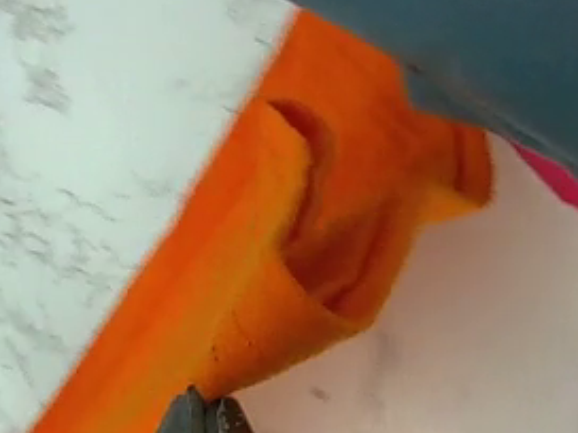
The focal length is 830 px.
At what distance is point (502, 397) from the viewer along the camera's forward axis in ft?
1.040

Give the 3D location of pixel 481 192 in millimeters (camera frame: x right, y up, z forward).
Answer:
(71, 8, 318)

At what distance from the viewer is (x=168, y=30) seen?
1.495 feet

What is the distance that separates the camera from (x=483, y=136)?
0.321 m

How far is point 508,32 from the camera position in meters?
0.218

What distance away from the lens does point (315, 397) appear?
37.3 centimetres

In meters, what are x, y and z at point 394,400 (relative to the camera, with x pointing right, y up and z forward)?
(0.044, -0.077, 0.347)

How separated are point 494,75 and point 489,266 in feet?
0.396

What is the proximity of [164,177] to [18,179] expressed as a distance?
147mm

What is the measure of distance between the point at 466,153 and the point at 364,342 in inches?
3.73

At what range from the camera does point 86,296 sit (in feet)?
1.605

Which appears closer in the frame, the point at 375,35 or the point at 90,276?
the point at 375,35

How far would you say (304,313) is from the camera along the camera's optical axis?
157 mm

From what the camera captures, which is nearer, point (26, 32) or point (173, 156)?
point (173, 156)

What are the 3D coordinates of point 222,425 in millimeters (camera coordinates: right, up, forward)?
(-10, -31, 123)

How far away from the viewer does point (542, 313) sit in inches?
12.20

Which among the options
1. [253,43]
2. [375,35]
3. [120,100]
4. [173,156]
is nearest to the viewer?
[375,35]

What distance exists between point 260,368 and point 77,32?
0.396 meters

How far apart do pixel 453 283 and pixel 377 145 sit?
0.238 ft

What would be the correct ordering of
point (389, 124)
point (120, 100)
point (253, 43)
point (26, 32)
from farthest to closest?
1. point (26, 32)
2. point (120, 100)
3. point (253, 43)
4. point (389, 124)

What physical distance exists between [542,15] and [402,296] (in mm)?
159

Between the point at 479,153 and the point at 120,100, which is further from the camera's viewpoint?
the point at 120,100

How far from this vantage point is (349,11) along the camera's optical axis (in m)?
0.248
